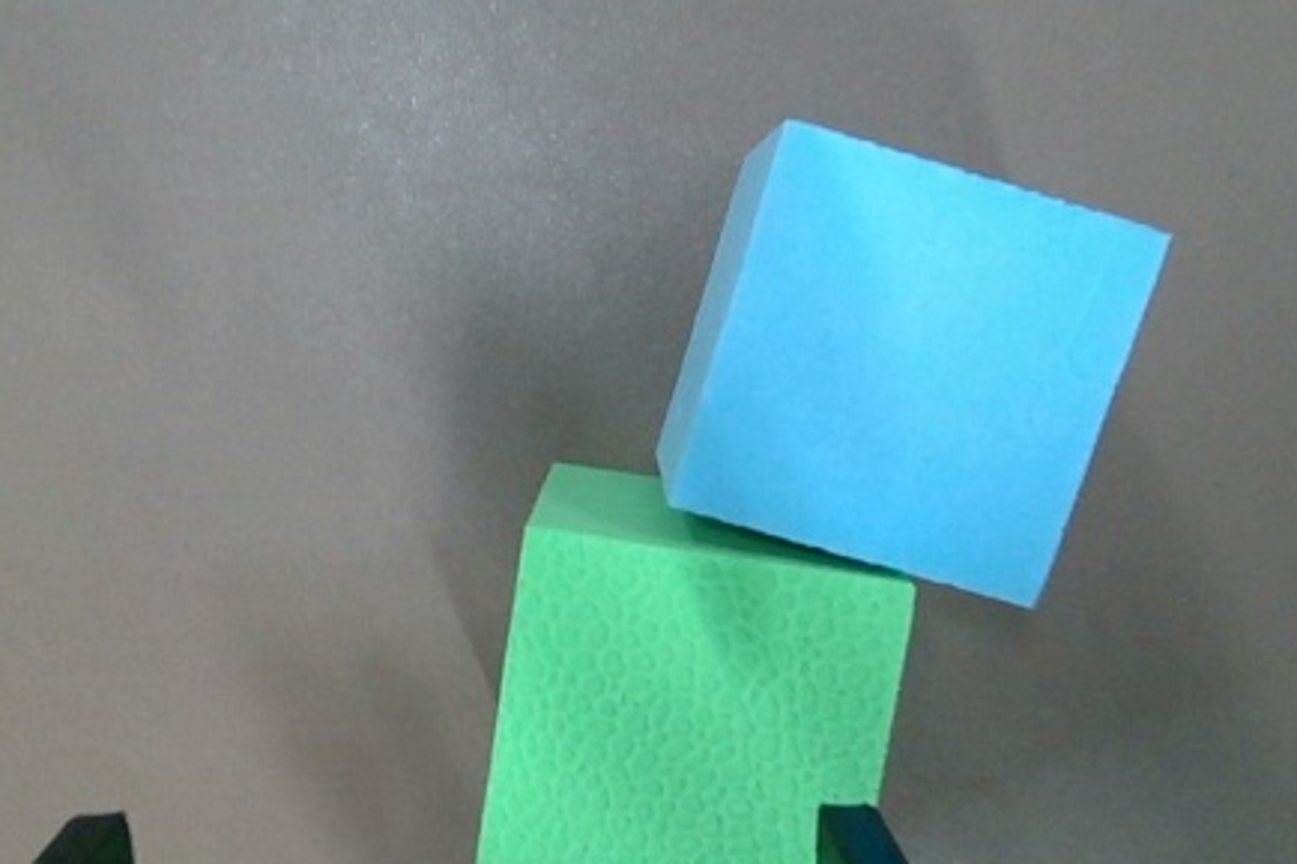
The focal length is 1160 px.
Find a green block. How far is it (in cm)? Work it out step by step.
Pixel: (703, 671)
Opposite edges: (507, 672), (887, 738)
Apparent size = √((887 − 507)² + (738 − 672)²) = 386 px
Physical size ≈ 5.9 cm
Depth = focal length × physical size ÷ apparent size = 1160 × 5.9 ÷ 386 = 17.7 cm
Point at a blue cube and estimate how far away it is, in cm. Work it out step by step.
Pixel: (915, 327)
Opposite edges: (850, 556), (964, 172)
Apparent size = √((964 − 850)² + (556 − 172)²) = 401 px
Physical size ≈ 6.0 cm
Depth = focal length × physical size ÷ apparent size = 1160 × 6.0 ÷ 401 = 17.4 cm
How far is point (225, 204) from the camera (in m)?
0.234
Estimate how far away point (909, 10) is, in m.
0.222
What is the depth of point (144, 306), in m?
0.237
